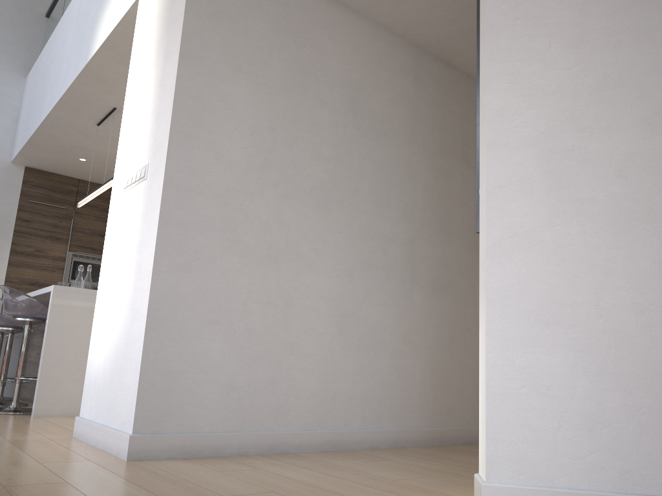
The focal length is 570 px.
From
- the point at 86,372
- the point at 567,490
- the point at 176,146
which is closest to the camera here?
the point at 567,490

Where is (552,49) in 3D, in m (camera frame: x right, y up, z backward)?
(0.76, 0.68, -1.96)

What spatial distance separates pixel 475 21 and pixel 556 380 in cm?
248

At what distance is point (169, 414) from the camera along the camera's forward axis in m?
2.41

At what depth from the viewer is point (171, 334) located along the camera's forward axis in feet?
8.06

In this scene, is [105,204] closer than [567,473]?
No

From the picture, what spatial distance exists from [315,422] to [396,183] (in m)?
1.47

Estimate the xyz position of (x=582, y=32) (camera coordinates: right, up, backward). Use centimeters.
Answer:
(86, 74, -196)

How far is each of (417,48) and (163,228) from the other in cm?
217

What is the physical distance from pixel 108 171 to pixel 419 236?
4.47 meters

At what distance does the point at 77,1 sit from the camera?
4.95 metres

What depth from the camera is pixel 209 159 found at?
268 cm

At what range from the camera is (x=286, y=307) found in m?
2.84

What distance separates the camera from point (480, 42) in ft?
7.00

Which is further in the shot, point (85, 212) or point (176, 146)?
point (85, 212)

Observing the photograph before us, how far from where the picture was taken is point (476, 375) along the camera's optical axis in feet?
12.1

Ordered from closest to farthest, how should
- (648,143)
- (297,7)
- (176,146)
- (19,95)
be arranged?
(648,143) → (176,146) → (297,7) → (19,95)

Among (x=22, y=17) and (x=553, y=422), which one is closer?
(x=553, y=422)

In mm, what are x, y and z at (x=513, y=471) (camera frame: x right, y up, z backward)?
(538, -660, -1689)

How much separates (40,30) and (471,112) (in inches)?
220

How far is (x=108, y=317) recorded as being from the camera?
2789 mm

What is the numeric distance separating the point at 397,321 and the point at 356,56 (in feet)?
5.17

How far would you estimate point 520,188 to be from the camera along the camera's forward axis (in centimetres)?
187
